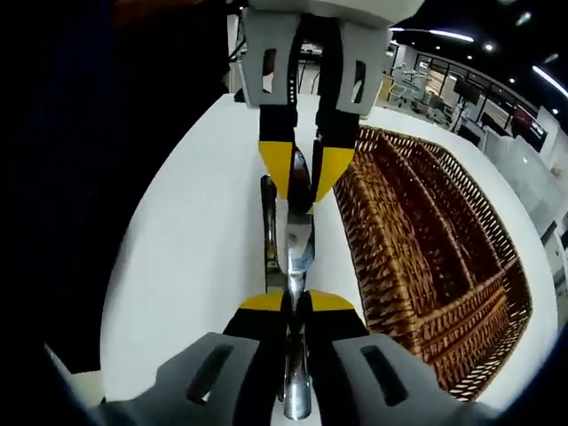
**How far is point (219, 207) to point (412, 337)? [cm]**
approx. 20.4 cm

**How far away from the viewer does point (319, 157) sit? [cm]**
approx. 11.4 cm

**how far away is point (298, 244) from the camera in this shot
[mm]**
approx. 126 mm

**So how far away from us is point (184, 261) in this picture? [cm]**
approx. 14.5 cm

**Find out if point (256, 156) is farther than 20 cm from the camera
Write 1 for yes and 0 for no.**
1

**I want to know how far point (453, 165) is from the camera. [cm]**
approx. 25.2 cm

